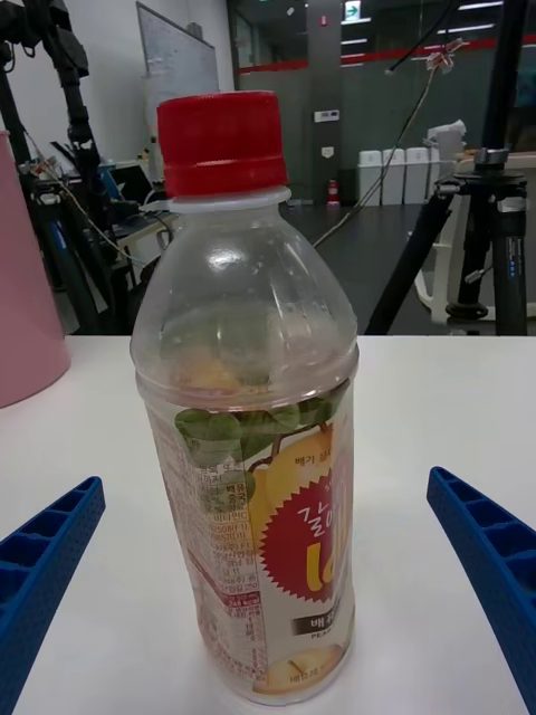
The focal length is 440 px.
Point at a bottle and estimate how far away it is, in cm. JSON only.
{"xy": [245, 361], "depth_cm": 10.6}
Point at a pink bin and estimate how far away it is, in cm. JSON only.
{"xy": [32, 346], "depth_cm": 40.3}
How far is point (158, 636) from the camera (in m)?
0.199
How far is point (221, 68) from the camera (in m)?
5.461
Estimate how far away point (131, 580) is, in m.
0.227
